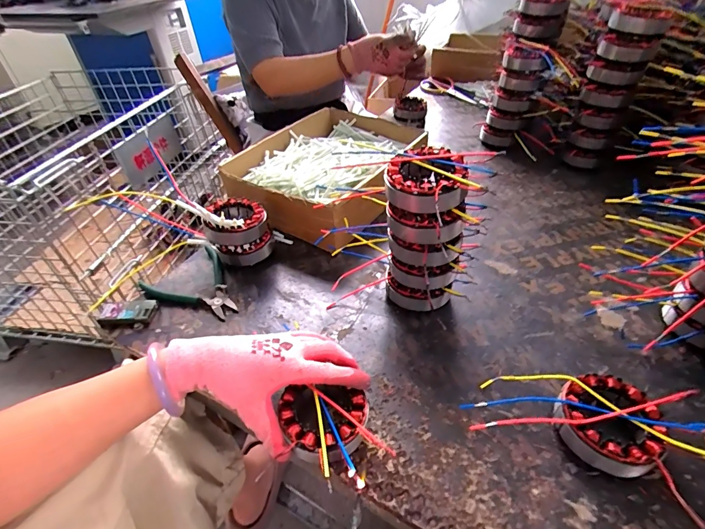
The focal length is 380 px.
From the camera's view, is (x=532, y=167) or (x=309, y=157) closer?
(x=309, y=157)

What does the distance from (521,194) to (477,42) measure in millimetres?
837

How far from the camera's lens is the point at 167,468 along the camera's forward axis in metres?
0.38

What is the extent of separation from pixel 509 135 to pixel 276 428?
2.463ft

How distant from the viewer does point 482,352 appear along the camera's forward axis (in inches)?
17.54

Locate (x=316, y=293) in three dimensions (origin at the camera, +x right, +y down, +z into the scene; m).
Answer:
(-0.049, 0.040, 0.524)

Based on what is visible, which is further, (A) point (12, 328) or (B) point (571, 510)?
(A) point (12, 328)

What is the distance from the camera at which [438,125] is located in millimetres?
980

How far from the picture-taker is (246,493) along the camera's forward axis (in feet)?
2.11

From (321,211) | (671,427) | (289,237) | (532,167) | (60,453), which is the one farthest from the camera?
(532,167)

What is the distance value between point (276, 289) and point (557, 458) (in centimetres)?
37.8

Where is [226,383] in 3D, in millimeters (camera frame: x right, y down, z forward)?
(-112, 105, 335)

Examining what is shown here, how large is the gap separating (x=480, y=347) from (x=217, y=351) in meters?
0.30

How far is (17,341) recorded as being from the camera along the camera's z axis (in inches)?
47.52

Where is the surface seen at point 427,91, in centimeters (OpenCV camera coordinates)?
(21.7, -50.5, 110.2)

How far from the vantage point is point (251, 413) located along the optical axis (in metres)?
0.34

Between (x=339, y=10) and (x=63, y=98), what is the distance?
46.70 inches

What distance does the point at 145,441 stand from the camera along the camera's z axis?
0.36 m

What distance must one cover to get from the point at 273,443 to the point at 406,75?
84.8cm

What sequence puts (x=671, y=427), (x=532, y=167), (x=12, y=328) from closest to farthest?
(x=671, y=427) < (x=532, y=167) < (x=12, y=328)

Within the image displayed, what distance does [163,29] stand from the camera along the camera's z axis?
1.74m

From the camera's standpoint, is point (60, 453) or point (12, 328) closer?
point (60, 453)

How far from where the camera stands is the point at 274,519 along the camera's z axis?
0.80 meters
